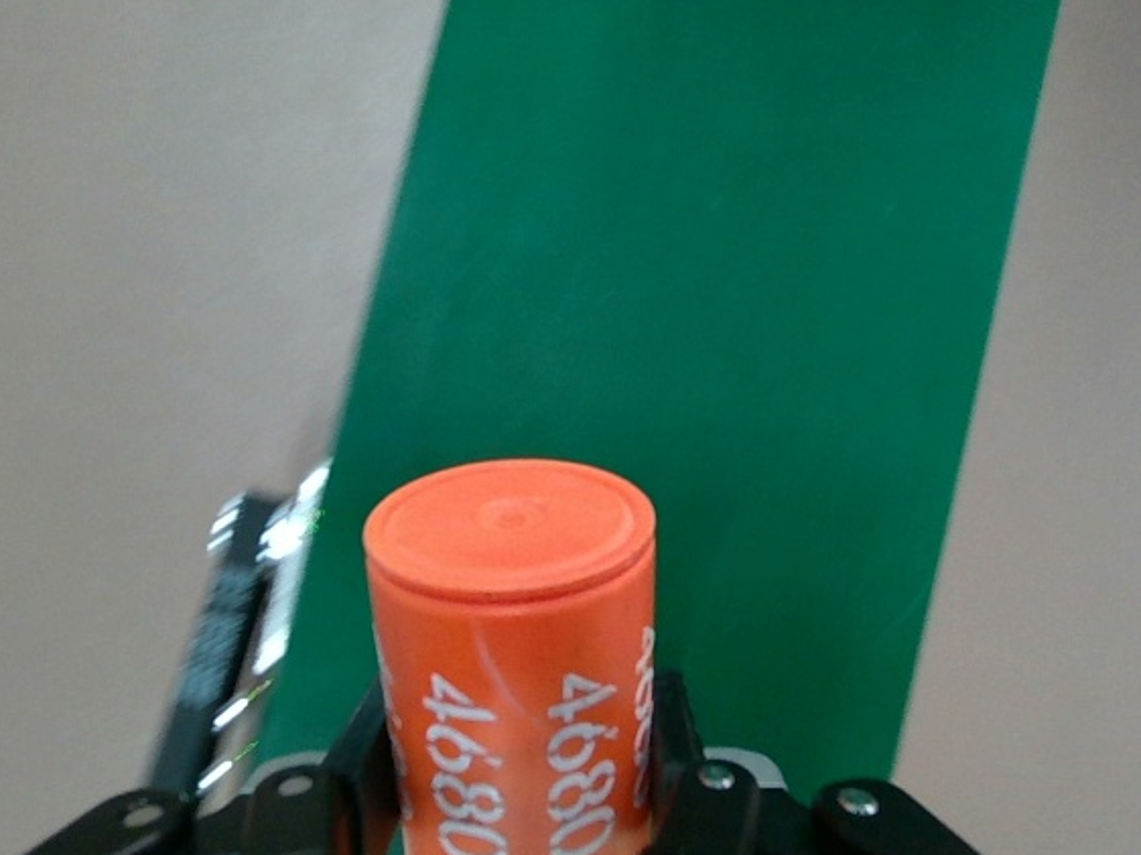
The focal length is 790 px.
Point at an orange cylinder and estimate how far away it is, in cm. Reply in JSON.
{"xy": [512, 567], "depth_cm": 10.9}
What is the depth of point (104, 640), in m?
0.238
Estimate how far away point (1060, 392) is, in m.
0.276
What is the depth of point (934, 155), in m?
0.195
